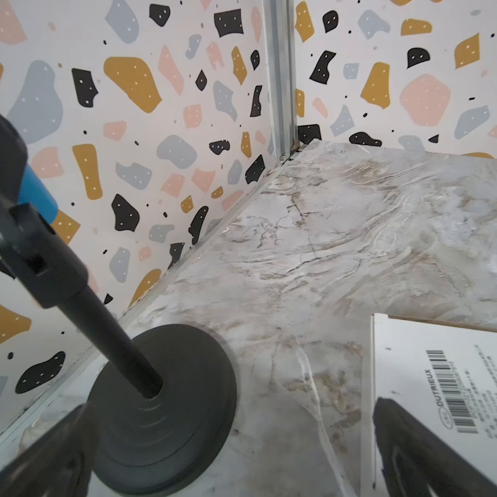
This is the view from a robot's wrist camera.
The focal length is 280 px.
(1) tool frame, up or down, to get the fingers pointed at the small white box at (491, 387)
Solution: down
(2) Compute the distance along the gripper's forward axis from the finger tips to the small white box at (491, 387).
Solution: approx. 1.3 in
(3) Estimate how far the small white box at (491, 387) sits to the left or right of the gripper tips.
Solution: 5.0 in to the right
